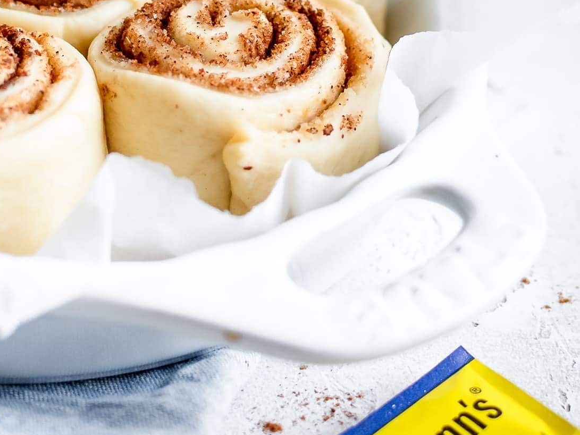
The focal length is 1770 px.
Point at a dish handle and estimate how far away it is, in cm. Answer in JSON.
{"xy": [381, 311], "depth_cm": 38.5}
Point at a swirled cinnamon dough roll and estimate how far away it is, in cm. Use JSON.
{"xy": [242, 84], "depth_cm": 44.1}
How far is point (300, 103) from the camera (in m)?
0.440
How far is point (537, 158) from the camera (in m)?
0.526
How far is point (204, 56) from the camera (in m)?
0.451
